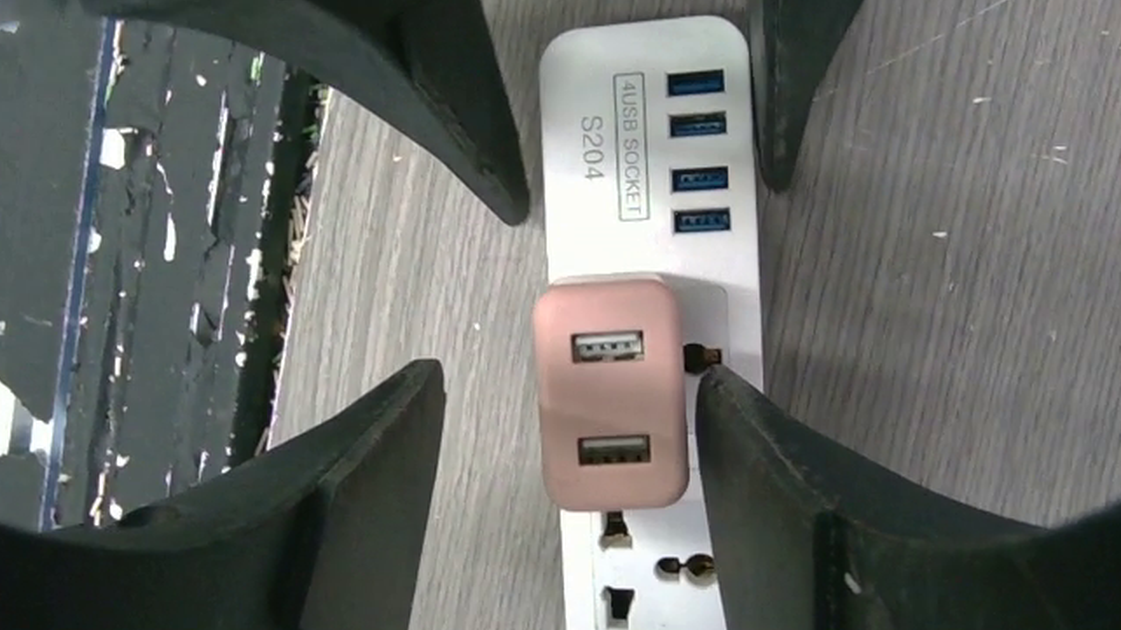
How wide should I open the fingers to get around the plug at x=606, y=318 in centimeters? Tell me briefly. Something like 2.4 cm.
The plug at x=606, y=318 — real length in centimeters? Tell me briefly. 4.0 cm or so.
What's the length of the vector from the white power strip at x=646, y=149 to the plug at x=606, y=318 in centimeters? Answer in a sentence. I get 5.8 cm.
